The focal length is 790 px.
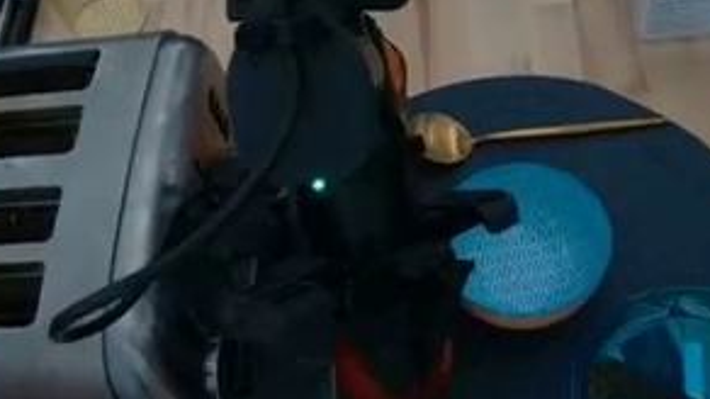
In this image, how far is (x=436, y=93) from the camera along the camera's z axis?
68.3 centimetres

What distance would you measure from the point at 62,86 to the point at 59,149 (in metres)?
0.052

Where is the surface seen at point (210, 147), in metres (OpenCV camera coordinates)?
(-0.091, -0.033, 0.512)

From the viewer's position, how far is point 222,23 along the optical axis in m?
0.778

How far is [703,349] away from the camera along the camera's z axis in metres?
0.514

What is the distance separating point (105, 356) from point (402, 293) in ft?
0.503

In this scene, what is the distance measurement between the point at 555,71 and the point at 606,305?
227 millimetres

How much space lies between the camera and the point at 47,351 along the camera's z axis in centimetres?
40.0

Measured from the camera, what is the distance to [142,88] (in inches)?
18.95

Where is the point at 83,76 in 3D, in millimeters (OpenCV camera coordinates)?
(-166, -75, 501)

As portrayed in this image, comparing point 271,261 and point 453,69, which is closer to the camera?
point 271,261

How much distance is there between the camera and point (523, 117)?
2.141 ft

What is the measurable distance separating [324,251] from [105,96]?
0.621 feet

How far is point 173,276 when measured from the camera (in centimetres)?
43.5

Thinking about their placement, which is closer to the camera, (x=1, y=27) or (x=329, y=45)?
(x=329, y=45)

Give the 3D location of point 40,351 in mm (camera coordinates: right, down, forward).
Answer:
(-158, 77, 401)

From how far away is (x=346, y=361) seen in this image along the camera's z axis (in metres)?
0.462

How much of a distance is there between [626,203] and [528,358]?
0.149 metres

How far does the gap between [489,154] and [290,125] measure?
1.173ft

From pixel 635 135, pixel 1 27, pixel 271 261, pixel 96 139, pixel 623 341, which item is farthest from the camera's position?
pixel 1 27

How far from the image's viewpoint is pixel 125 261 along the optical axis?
0.418 metres

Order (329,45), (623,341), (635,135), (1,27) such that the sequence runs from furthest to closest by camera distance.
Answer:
(1,27) → (635,135) → (623,341) → (329,45)

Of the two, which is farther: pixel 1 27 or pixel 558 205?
pixel 1 27
